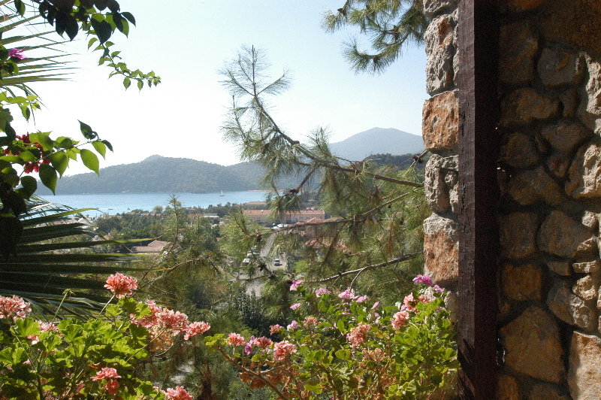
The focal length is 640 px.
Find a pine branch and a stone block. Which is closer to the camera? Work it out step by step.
Pine branch: at (366, 268), depth ≈ 410.6 cm
Stone block: at (439, 54), depth ≈ 259.7 cm
Comparison: 259.7 < 410.6
Closer to the camera: stone block
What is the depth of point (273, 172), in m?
4.497
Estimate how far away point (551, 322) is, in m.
2.341
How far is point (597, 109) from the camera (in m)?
2.225
